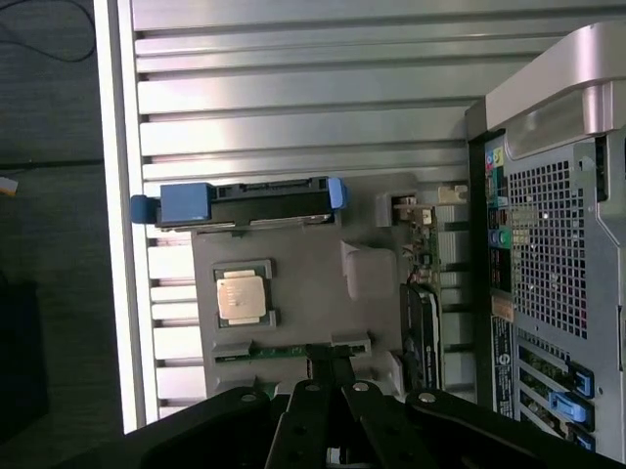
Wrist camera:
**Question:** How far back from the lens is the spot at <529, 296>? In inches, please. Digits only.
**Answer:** 11.5

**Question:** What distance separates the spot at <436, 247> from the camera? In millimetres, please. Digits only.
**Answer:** 286

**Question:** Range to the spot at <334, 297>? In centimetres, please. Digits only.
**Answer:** 36.7

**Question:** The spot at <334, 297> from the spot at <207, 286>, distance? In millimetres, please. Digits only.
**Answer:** 121

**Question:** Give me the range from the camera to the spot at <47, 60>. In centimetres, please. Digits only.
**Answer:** 123.6

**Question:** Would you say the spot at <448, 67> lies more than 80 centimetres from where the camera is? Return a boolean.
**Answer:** False

